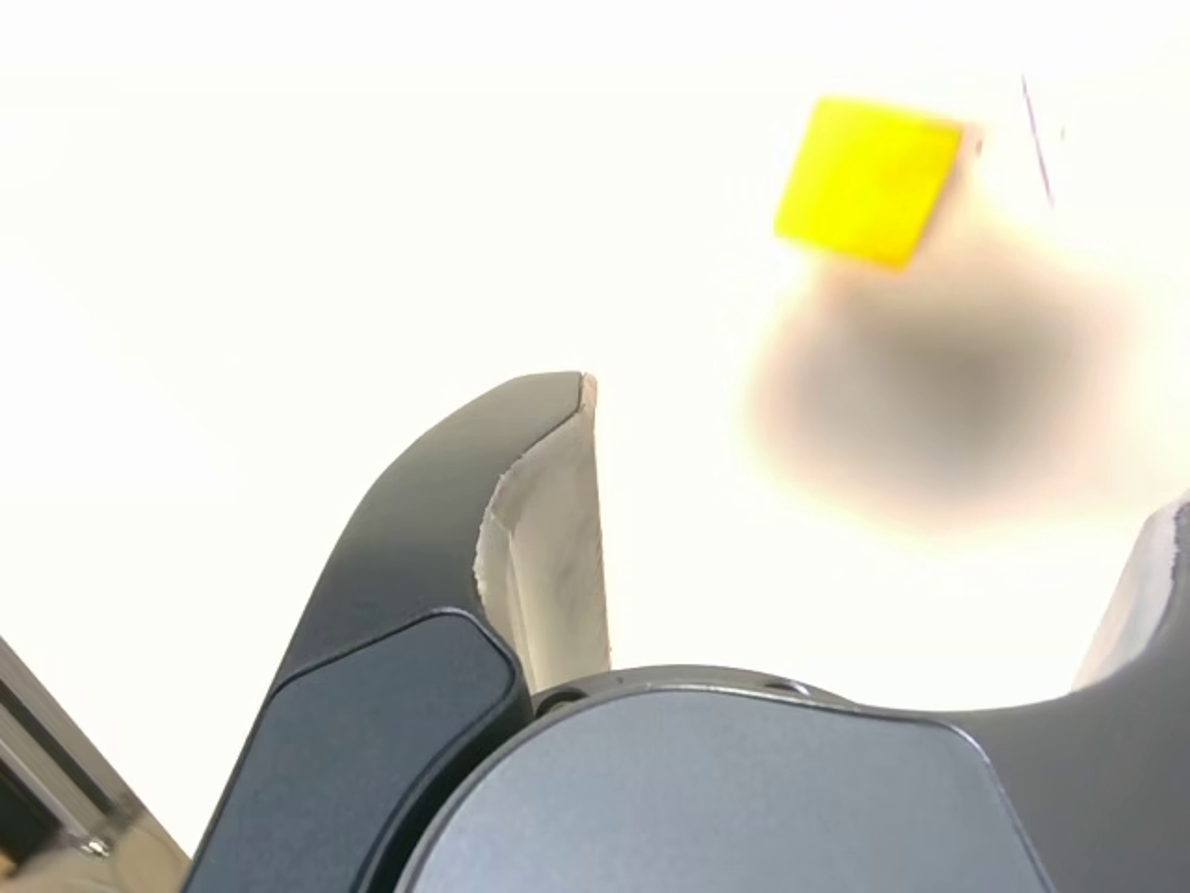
true width of the small matte yellow cube	0.044 m
